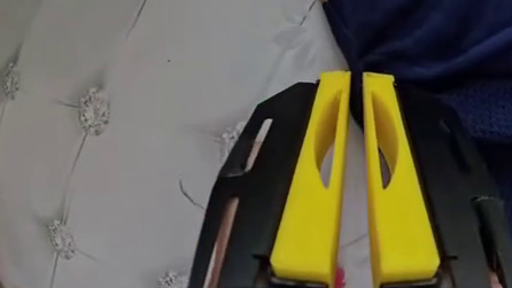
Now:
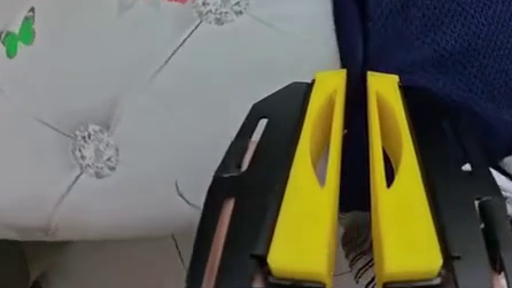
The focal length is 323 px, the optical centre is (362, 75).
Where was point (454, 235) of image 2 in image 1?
on the gripper
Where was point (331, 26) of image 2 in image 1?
out of view
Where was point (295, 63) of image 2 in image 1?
out of view
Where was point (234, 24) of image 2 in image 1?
out of view
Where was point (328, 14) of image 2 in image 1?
out of view
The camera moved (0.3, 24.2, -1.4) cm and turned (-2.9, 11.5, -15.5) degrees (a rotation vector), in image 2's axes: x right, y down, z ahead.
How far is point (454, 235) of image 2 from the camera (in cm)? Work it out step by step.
Same point in image 1: it moves with the camera, so can't triangulate
Depth by eye ≈ 6.7 cm
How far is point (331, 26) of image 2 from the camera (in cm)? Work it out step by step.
Same point in image 1: out of view, so can't triangulate
Depth by eye ≈ 24.2 cm
